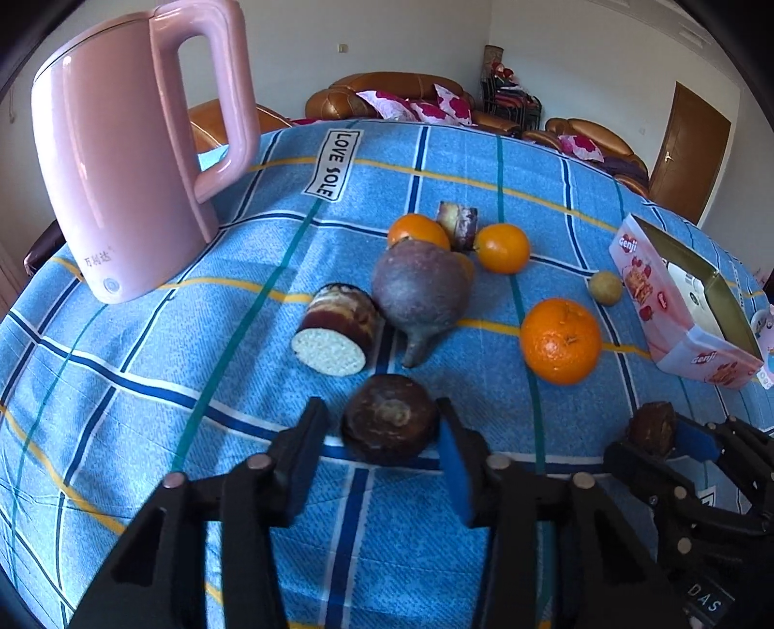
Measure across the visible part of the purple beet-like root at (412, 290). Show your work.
Actual size ≈ 4.7 cm
Endpoints: (379, 259), (453, 328)
Size in the image = √((453 - 379)² + (328 - 259)²) = 101 px
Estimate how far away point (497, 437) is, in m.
0.119
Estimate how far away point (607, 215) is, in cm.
23.0
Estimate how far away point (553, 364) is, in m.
0.122
